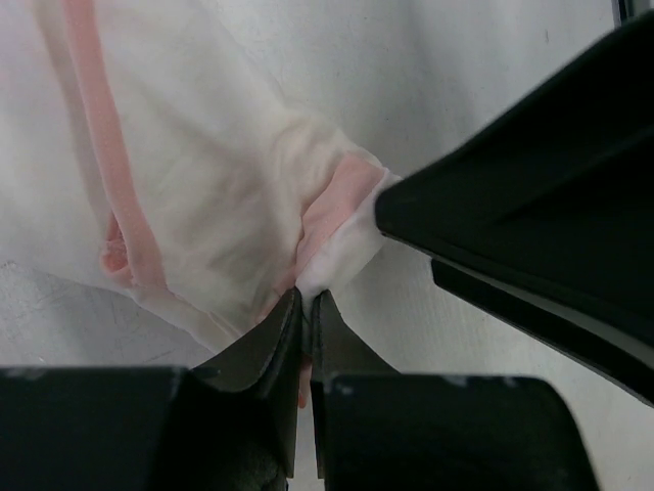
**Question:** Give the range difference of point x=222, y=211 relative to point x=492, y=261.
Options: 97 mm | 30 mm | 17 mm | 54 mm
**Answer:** 54 mm

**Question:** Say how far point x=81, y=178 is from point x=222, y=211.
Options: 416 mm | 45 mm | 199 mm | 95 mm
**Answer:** 45 mm

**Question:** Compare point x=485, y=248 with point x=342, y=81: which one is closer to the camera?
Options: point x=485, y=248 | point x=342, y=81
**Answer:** point x=485, y=248

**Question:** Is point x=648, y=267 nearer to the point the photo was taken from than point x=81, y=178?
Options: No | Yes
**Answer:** Yes

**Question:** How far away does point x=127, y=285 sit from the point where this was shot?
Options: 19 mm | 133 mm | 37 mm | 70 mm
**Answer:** 133 mm

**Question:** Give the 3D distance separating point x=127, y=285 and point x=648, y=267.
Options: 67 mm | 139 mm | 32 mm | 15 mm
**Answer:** 139 mm

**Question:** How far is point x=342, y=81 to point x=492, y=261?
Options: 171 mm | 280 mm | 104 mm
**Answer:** 104 mm

